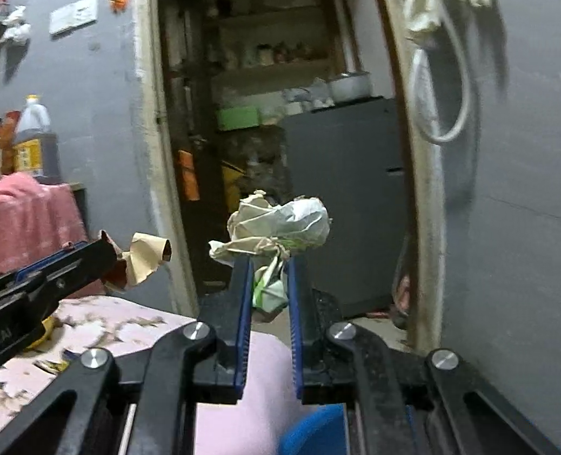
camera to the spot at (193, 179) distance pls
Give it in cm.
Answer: Around 160.9 centimeters.
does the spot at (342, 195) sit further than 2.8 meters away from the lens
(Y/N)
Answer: N.
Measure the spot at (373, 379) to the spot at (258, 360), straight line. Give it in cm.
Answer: Around 39.7 centimeters, point to point.
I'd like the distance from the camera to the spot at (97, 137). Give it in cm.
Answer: Its depth is about 78.0 centimeters.
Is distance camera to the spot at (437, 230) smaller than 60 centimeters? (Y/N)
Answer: N.
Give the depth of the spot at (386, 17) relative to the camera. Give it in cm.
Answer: Around 78.8 centimeters.
